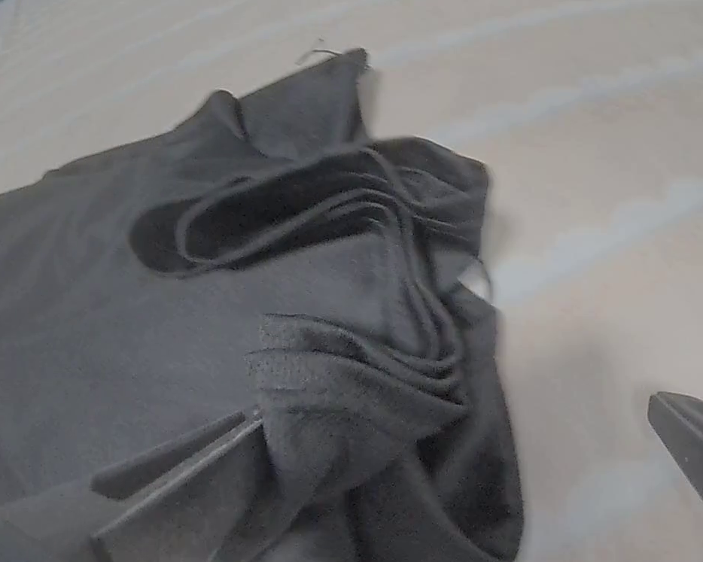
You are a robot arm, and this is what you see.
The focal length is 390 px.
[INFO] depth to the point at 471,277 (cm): 13.1
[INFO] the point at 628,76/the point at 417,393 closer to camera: point at 417,393
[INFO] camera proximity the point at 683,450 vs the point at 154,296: point at 683,450
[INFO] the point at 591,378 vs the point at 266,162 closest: point at 591,378
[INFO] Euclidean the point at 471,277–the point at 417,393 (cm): 5.4
